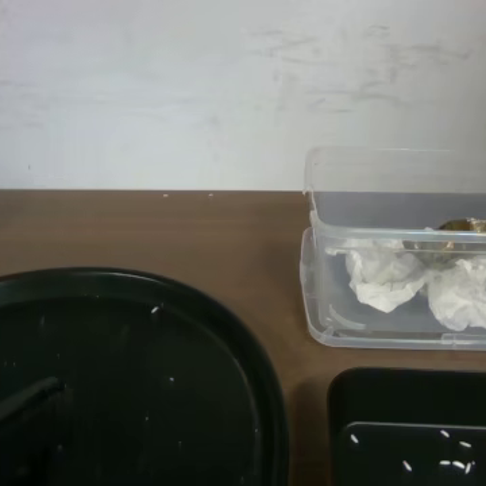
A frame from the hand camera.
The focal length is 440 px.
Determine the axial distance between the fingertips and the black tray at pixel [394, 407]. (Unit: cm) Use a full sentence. To be level with the black tray at pixel [394, 407], the gripper must still advance 14.0cm.
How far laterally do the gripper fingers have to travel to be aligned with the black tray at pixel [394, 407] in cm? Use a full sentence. The lateral move that lines the hand up with the black tray at pixel [394, 407] is 7.4cm to the right.
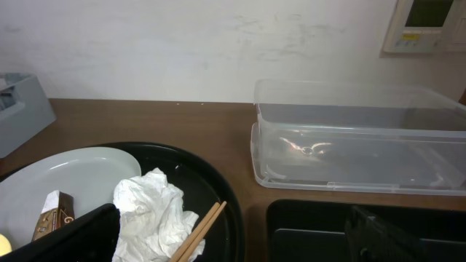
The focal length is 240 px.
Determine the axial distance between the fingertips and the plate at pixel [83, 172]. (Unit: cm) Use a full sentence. To be level with the plate at pixel [83, 172], the gripper must still advance 22.8cm.
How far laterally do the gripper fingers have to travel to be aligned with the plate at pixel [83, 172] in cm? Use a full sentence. The lateral move that lines the hand up with the plate at pixel [83, 172] is 22.8cm to the left.
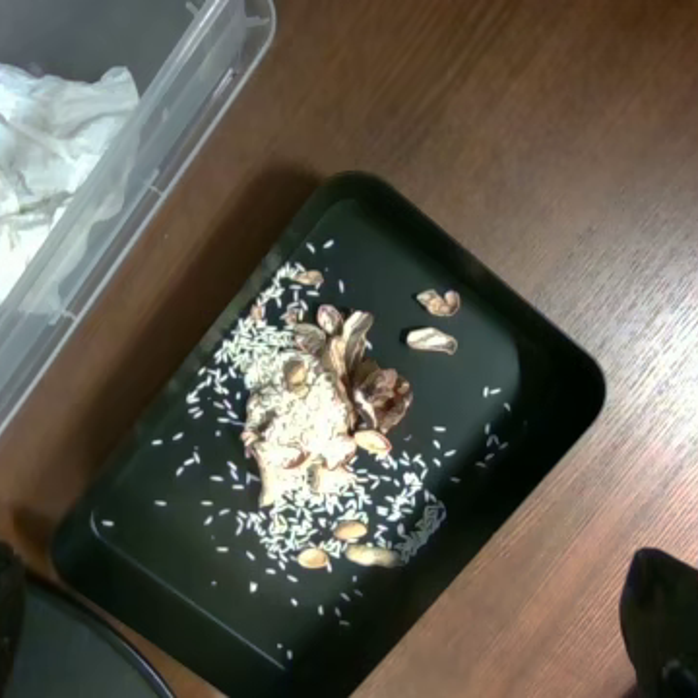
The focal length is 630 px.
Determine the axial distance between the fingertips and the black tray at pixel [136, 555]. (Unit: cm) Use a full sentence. To be level with the black tray at pixel [136, 555], the gripper must still advance 21.9cm.
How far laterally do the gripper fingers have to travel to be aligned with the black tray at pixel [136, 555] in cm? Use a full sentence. The lateral move that lines the hand up with the black tray at pixel [136, 555] is 11.1cm to the left.
